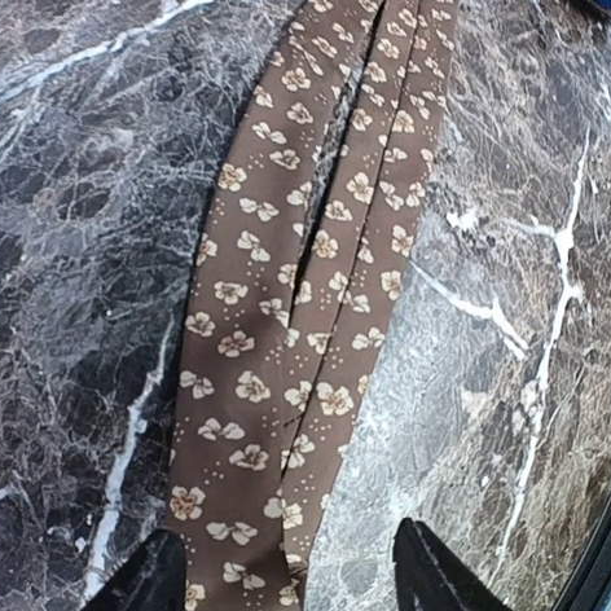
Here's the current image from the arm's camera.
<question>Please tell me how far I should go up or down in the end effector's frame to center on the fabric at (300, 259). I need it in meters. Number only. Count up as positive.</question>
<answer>0.039</answer>
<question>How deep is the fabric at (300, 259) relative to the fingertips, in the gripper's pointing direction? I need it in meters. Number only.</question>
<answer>0.093</answer>
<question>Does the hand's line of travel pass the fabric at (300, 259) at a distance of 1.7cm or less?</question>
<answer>no</answer>
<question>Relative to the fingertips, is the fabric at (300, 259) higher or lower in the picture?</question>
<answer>higher</answer>
